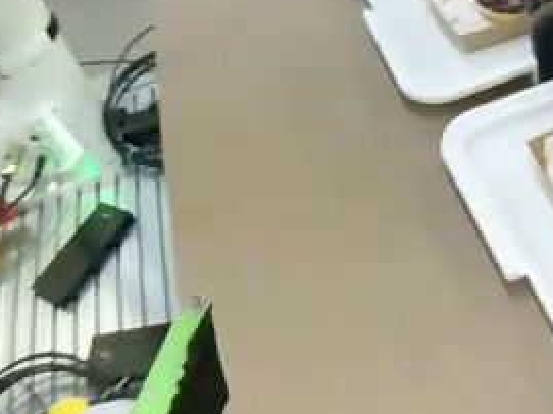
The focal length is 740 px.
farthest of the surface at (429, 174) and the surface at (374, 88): The surface at (374, 88)
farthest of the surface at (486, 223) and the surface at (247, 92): The surface at (247, 92)
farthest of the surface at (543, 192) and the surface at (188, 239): The surface at (188, 239)
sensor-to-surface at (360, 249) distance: 607 mm
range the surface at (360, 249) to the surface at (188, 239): 166 mm
